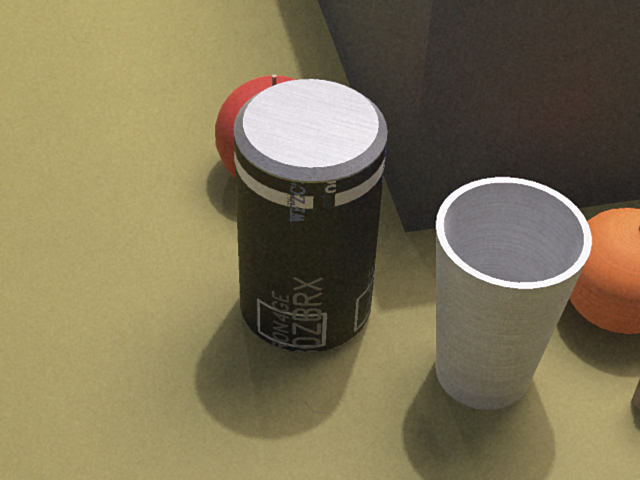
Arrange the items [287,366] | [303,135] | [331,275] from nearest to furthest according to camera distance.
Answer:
[303,135] < [331,275] < [287,366]

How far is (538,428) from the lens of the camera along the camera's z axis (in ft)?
1.698

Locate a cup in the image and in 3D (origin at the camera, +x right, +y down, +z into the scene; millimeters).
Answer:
(496, 313), at (73, 30, 463)

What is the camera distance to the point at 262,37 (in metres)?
0.721

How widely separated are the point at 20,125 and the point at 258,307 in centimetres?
21.8

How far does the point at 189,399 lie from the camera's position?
52.3 centimetres

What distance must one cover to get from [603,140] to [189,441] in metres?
0.264

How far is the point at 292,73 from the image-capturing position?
0.696 m

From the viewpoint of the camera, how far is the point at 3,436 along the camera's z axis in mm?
507

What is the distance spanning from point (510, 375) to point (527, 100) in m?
0.141

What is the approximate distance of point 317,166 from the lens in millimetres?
457

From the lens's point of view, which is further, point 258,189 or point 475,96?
point 475,96

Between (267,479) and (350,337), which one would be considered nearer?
(267,479)

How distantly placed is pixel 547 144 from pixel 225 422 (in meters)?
0.219

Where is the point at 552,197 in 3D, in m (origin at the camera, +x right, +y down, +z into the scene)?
(0.101, -0.018, 0.486)

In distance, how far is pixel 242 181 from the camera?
0.480 m

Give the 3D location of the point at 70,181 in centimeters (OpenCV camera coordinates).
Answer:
(-13.9, -3.3, 62.3)

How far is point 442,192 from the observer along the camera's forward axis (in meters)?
0.587
